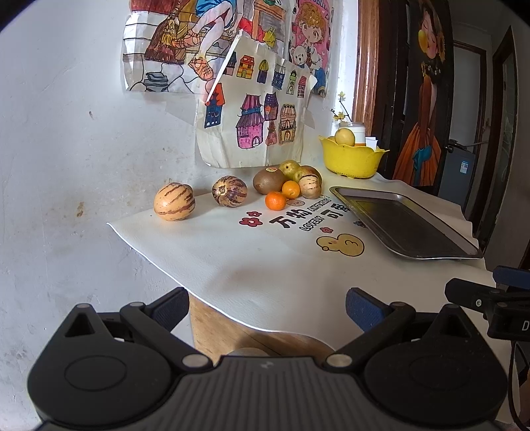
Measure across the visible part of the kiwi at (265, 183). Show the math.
True span ~ 5.8 cm
Edges: (256, 190), (282, 172)
Span in pixels = sqrt((282 - 256)**2 + (190 - 172)**2) = 32 px
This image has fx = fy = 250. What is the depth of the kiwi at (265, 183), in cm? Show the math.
Depth = focal length * true span / span in pixels = 250 * 5.8 / 32 = 45.3 cm
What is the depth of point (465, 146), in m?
1.737
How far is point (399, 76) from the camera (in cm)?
79.5
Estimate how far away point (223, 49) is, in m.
0.336
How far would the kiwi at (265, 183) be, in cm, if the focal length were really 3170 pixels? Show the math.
Depth = focal length * true span / span in pixels = 3170 * 5.8 / 32 = 574.6 cm
